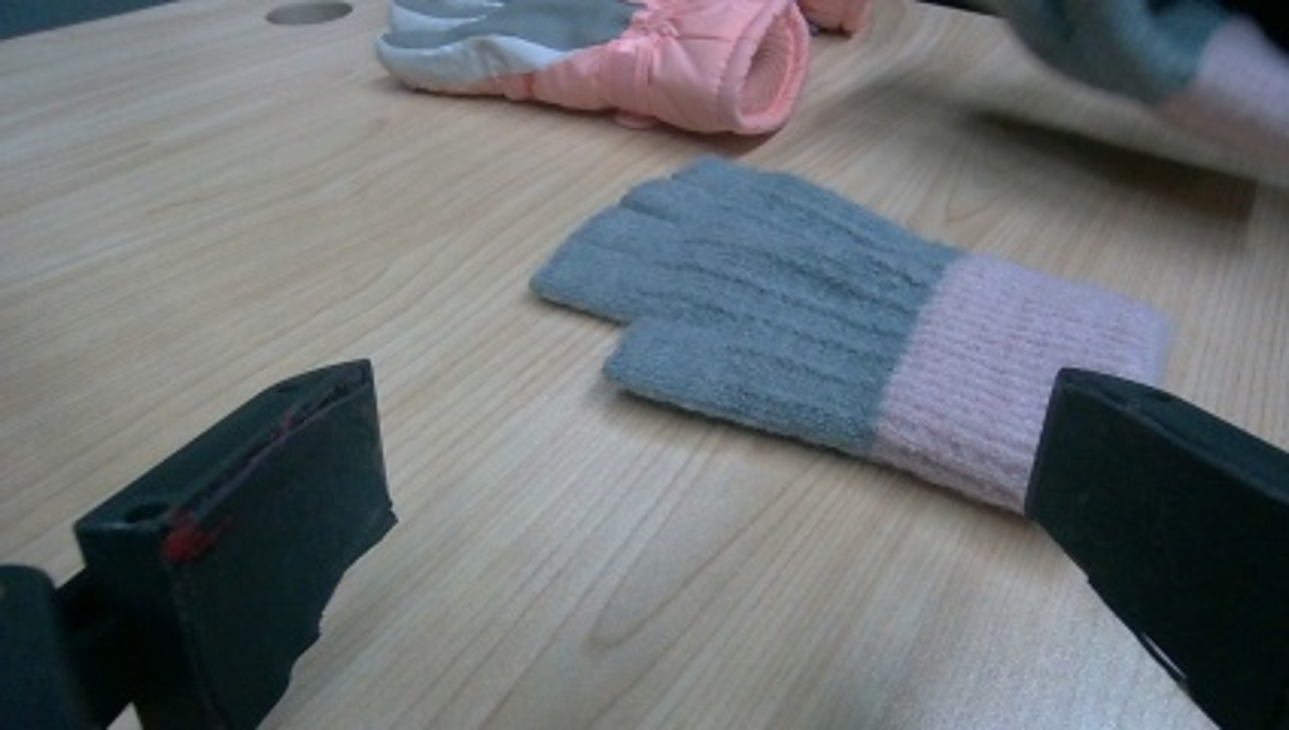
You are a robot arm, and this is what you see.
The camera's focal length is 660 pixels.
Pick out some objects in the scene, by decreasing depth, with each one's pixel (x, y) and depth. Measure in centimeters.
1. pink and gray padded glove: [697, 65], 24.0 cm
2. gray and pink knit glove: [1214, 71], 20.2 cm
3. gray and pink knit glove: [767, 302], 17.5 cm

